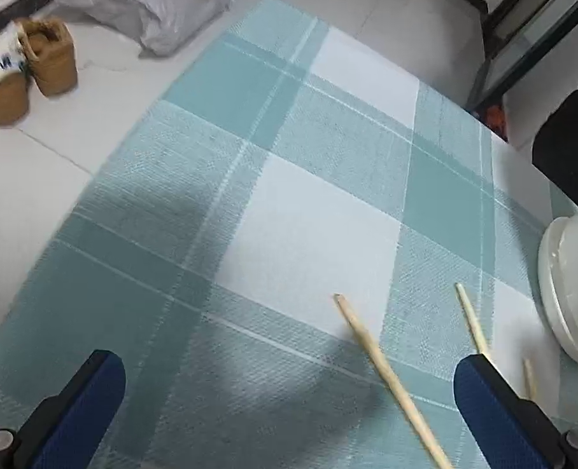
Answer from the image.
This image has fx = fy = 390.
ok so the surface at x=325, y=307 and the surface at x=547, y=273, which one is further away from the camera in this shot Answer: The surface at x=547, y=273 is the farther one.
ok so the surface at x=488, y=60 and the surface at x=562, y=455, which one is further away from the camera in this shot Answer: The surface at x=488, y=60 is the farther one.
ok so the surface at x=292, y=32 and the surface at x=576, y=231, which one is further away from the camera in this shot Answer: The surface at x=292, y=32 is the farther one.
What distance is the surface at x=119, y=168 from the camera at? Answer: Its depth is about 14.9 cm.
